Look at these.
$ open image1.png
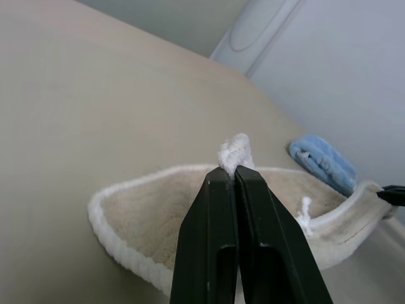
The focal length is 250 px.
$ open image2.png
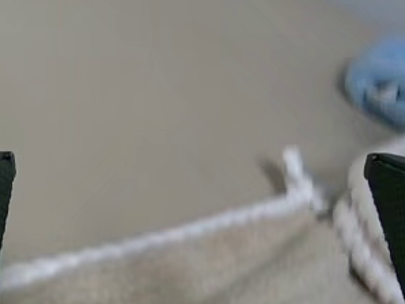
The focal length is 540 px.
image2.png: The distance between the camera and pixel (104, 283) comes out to 0.196m.
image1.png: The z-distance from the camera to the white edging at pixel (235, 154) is 0.096m.
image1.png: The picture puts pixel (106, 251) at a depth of 0.140m.
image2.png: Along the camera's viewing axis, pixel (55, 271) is 0.190m out.
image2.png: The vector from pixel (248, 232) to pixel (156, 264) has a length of 0.056m.
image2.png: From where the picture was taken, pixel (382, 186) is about 0.105m away.
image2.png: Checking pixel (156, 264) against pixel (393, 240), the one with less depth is pixel (393, 240).
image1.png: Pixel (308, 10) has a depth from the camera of 0.854m.
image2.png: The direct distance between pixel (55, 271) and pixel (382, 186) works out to 0.127m.
